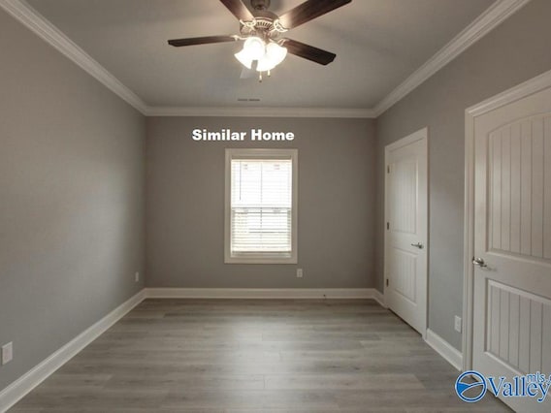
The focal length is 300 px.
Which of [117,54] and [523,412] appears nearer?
[523,412]

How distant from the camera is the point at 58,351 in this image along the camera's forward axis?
2.46m

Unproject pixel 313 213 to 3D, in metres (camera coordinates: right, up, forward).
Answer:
(0.56, -0.11, 4.47)

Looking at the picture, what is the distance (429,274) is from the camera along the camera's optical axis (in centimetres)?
310

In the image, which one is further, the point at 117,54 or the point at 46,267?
the point at 117,54

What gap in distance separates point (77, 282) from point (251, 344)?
5.73 ft

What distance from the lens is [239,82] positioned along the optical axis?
134 inches

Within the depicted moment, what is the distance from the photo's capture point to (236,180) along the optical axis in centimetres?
440

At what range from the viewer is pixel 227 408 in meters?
2.02

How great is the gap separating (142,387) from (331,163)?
11.5ft

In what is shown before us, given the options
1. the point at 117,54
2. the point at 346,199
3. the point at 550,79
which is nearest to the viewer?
the point at 550,79

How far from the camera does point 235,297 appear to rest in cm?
438

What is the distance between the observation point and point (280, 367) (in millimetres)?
2525

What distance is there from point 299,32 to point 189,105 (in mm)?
2198

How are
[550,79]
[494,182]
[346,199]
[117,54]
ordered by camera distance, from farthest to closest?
[346,199], [117,54], [494,182], [550,79]

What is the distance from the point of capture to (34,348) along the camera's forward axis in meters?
2.20

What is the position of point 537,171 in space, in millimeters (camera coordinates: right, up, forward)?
(1570, 212, 1884)

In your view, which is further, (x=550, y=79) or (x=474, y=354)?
(x=474, y=354)

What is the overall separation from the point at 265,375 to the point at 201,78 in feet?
9.71

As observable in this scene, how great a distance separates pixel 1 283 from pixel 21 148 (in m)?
0.92

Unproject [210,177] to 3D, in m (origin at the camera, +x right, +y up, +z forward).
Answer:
(-0.96, 0.42, 4.37)

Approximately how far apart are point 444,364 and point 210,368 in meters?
2.01

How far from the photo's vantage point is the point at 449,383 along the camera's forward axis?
239 cm
